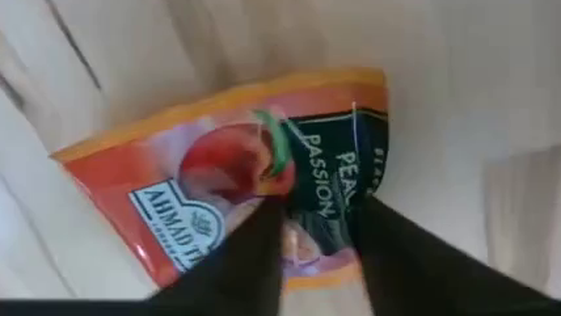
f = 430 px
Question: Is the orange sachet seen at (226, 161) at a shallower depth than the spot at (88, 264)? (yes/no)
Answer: yes

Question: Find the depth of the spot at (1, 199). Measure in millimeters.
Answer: 99

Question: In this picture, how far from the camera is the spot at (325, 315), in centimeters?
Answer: 11.5

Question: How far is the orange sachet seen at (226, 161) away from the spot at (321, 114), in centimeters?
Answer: 2.1

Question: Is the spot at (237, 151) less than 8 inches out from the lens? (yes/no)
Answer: yes

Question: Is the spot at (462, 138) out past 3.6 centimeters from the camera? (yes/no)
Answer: yes

